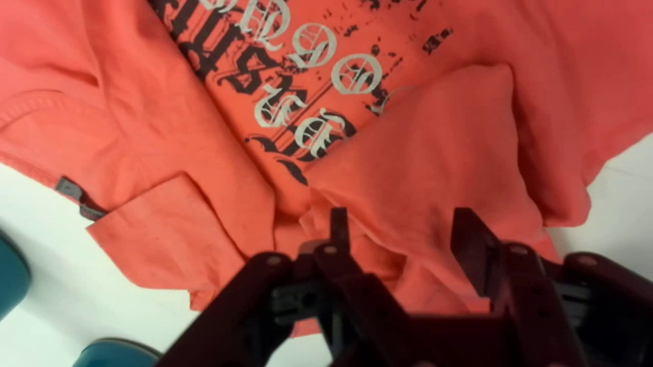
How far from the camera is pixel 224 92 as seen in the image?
21.7 cm

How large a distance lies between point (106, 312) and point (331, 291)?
343 mm

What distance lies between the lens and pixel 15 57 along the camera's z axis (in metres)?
0.230

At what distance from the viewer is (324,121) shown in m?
0.215

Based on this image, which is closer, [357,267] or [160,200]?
[357,267]

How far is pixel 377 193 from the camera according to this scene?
0.190m

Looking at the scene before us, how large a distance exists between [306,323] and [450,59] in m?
0.202

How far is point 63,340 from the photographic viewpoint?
0.404m

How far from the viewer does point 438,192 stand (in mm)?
187

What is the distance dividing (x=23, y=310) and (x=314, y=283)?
0.423 metres

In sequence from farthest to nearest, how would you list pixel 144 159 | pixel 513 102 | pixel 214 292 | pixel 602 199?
pixel 214 292 > pixel 144 159 > pixel 602 199 > pixel 513 102

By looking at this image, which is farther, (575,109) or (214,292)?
(214,292)

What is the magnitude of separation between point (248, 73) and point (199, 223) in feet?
0.358

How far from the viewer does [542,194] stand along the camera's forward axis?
19.5 centimetres

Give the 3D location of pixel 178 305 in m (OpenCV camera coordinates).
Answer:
(-0.133, 0.107, 0.332)

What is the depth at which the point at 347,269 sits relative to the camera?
0.113m

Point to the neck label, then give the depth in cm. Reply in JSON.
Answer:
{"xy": [68, 188], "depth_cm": 27.7}

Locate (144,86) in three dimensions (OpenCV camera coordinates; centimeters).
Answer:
(-10.4, -5.6, 21.2)
